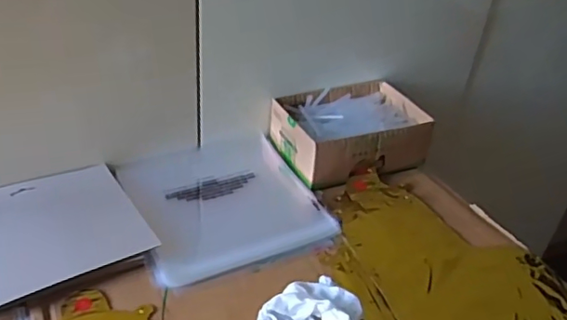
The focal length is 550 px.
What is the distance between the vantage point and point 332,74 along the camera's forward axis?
0.86 m

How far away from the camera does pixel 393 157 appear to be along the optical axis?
720 millimetres

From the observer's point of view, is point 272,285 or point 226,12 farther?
point 226,12

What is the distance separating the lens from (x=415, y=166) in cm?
75.0

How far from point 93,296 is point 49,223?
110mm

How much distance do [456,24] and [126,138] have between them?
523mm

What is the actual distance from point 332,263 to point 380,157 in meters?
0.18

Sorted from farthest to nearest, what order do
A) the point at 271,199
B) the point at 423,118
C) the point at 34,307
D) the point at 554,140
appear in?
the point at 554,140
the point at 423,118
the point at 271,199
the point at 34,307

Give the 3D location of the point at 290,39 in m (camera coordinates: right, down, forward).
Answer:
(0.010, -0.180, 0.818)

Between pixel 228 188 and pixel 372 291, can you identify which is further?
pixel 228 188

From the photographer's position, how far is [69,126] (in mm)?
683

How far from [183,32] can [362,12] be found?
27.2 centimetres

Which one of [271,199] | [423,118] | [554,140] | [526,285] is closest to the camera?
[526,285]

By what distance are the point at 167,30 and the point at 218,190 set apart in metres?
0.23

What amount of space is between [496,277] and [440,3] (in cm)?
42.6

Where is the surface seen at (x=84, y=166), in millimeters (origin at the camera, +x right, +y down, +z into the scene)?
(-251, 9, 689)

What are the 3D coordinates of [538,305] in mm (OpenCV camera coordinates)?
(267, 152, 572)

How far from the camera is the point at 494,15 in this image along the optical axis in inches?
33.83

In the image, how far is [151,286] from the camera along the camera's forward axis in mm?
542

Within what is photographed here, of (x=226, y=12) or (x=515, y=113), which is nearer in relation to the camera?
(x=226, y=12)

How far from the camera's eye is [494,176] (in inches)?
55.23

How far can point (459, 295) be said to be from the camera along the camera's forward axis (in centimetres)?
57.3

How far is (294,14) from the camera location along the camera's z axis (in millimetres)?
811
